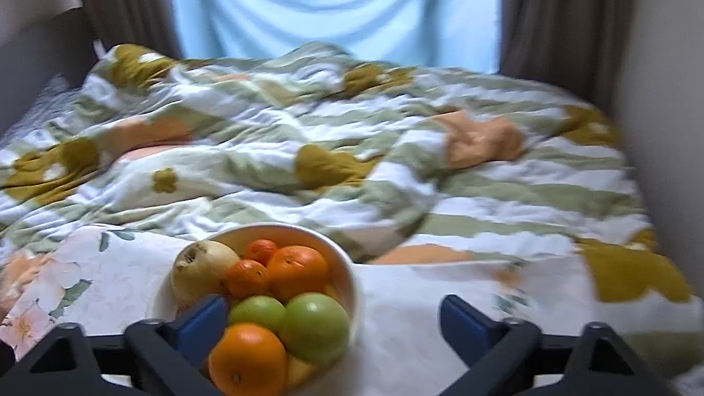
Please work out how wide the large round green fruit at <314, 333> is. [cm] About 4.9 cm
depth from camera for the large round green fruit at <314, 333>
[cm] About 26.3 cm
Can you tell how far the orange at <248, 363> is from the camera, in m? About 0.237 m
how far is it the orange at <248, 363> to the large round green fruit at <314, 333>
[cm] About 5.2 cm
